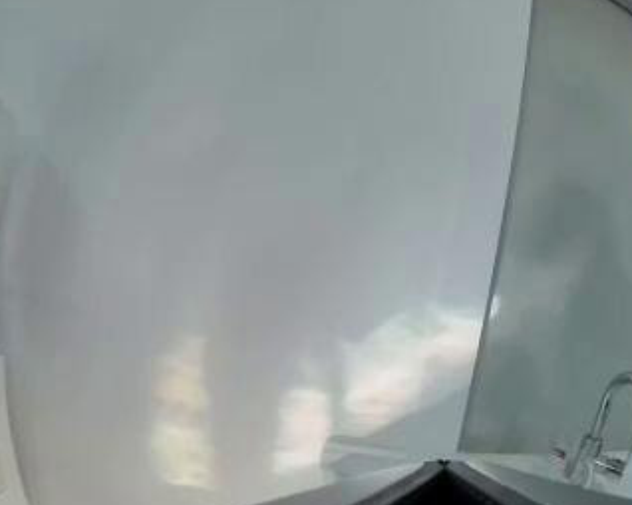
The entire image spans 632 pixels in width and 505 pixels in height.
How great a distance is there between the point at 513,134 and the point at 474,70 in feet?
0.550

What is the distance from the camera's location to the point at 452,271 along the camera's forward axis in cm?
49.0

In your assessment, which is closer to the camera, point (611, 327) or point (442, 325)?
point (442, 325)

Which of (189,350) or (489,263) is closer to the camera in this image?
(489,263)

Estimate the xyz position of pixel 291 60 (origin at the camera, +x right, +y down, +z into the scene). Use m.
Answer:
(-0.071, -0.384, 0.607)

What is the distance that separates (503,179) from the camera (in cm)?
50.7

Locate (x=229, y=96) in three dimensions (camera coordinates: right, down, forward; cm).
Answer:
(-18.0, -30.2, 60.9)

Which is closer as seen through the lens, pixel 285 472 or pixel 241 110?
pixel 285 472

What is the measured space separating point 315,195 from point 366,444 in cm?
44.5

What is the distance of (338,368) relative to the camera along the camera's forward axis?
0.491m

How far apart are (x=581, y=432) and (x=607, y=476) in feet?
0.992

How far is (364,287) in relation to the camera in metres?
0.508

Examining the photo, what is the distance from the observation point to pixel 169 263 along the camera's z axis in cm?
56.7

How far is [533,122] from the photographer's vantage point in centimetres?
68.5

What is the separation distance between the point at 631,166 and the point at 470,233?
754 mm

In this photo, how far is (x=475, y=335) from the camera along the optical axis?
0.464 meters

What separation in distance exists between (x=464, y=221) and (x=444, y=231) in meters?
0.044

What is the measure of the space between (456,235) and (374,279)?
0.551 ft

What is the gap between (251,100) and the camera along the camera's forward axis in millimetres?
600

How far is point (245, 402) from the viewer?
506mm

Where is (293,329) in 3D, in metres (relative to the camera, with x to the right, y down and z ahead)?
(-0.042, 0.126, 0.513)
